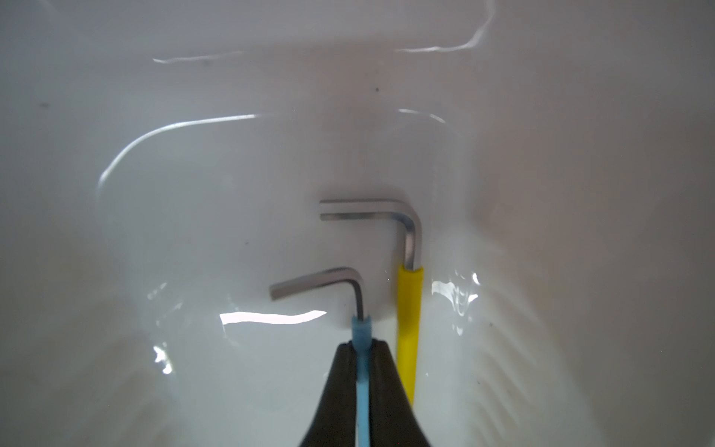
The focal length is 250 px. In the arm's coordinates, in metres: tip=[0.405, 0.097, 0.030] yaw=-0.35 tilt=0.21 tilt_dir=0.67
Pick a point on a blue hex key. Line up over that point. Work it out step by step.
Blue hex key: at (361, 326)
Going straight down, the gripper lands at: (359, 364)
Error right in the image ≈ 0.000 m
Error up in the image ≈ 0.017 m
Image right, in the arm's axes = (cos(yaw), sin(yaw)) = (cos(-0.35), sin(-0.35)) = (0.939, -0.343)
Image up, in the arm's axes = (-sin(yaw), cos(yaw)) = (0.343, 0.939)
Move = error right × image right + error up × image up = 0.000 × (0.939, -0.343) + 0.017 × (0.343, 0.939) = (0.006, 0.016) m
Target = tip + move = (0.405, 0.097) + (0.006, 0.016) = (0.411, 0.113) m
Length of the move = √(0.006² + 0.016²) = 0.017 m
Lined up before moving (within 0.02 m)? 0.017 < 0.02, so yes
